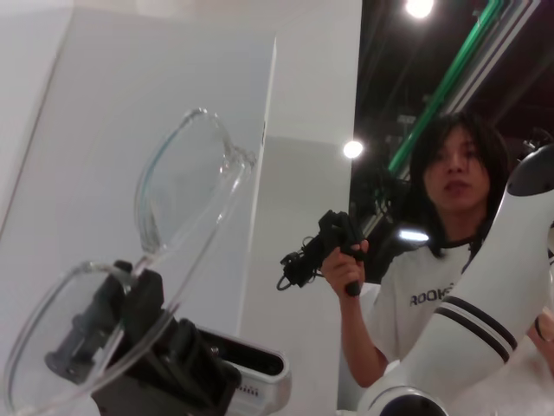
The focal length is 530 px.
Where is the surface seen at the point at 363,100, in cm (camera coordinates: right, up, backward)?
(84.6, 101.3, -486.7)

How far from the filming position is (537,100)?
412.5cm

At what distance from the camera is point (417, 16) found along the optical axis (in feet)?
11.993

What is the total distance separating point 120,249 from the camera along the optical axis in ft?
2.727

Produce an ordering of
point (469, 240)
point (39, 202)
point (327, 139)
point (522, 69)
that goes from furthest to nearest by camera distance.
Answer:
point (522, 69) → point (327, 139) → point (469, 240) → point (39, 202)

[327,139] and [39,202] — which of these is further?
[327,139]

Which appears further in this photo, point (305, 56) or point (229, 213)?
point (305, 56)

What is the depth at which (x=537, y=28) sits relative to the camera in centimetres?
353.5

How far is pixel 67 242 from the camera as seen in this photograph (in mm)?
831

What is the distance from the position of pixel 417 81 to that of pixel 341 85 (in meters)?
2.466

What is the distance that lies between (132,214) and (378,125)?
451.3cm

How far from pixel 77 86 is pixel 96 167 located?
0.549ft

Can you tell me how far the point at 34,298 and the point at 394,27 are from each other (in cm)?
378.1

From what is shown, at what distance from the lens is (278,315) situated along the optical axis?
5.830ft

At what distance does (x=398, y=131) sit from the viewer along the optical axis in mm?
5136

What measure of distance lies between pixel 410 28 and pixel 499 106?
40.69 inches

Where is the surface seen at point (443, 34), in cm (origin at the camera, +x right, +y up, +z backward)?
(126.6, 129.2, -391.0)

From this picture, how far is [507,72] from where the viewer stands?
157.27 inches

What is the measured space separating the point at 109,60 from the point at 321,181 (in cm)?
117.5

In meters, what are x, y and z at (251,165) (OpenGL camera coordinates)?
(-0.034, 0.076, -0.904)

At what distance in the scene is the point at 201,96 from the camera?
945 millimetres

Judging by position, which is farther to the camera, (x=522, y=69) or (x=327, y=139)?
(x=522, y=69)

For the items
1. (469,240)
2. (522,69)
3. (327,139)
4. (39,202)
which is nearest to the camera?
(39,202)
